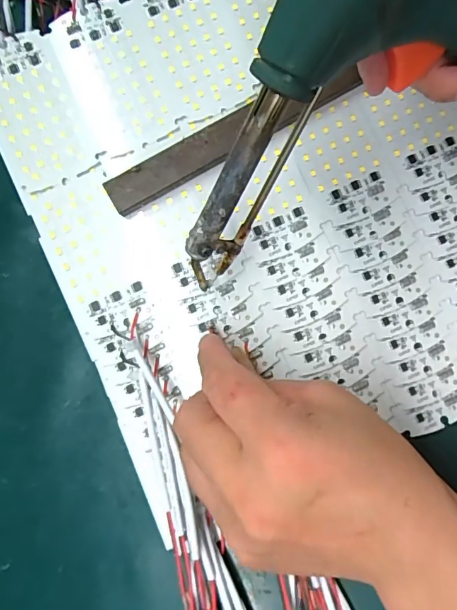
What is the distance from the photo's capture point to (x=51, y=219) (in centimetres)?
25.1

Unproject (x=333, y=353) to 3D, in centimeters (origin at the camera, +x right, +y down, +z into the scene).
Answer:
(6.2, 2.7, 25.8)

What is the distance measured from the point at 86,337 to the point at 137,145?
0.113 m

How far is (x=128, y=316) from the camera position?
0.827 feet

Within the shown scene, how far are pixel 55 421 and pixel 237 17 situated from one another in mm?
264

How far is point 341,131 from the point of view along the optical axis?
0.244 m

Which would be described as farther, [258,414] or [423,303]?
[423,303]

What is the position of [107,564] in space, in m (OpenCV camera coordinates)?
(-0.066, 0.143, 0.270)

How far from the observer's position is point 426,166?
24.4 centimetres

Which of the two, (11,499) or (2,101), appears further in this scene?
(11,499)

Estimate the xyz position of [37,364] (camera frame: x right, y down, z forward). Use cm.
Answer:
(-11.6, 3.4, 28.4)

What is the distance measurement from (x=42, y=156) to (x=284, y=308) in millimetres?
164

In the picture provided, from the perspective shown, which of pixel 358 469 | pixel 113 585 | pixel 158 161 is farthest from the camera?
pixel 113 585

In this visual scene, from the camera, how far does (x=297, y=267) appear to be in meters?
0.251

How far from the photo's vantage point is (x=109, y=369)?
25.6cm

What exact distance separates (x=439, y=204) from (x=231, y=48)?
15.4cm

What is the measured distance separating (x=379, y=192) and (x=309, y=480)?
16.3 cm

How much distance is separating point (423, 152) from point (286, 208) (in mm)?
88

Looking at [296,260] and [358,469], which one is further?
[296,260]

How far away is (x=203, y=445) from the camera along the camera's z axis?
19.1 cm

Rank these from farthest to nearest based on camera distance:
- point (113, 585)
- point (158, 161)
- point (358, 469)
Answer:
point (113, 585) → point (158, 161) → point (358, 469)

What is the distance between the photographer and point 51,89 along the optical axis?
247 mm

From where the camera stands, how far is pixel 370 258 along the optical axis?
252 millimetres
